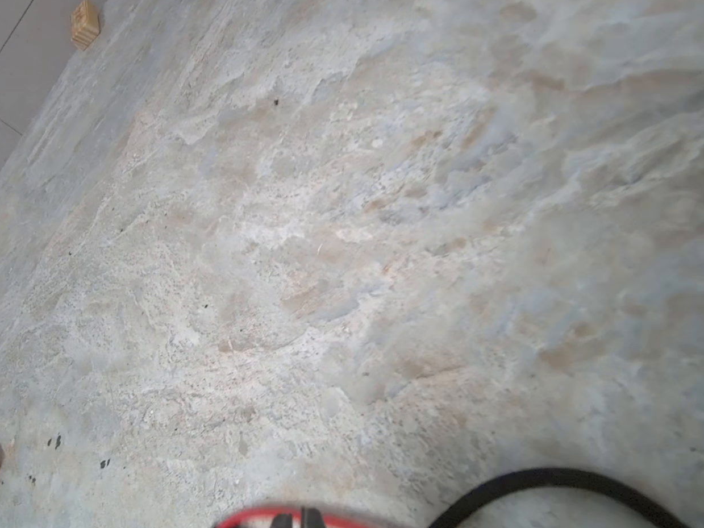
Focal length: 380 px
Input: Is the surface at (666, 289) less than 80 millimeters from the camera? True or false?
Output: false
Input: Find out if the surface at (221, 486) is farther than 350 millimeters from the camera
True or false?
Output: false
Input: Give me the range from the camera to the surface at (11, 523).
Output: about 180 millimeters
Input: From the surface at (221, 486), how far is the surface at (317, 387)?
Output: about 57 millimeters
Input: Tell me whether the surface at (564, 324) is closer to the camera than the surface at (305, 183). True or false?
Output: true
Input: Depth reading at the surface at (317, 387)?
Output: about 149 millimeters
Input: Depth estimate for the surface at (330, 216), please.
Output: about 183 millimeters
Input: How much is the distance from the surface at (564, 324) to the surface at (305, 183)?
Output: about 126 millimeters
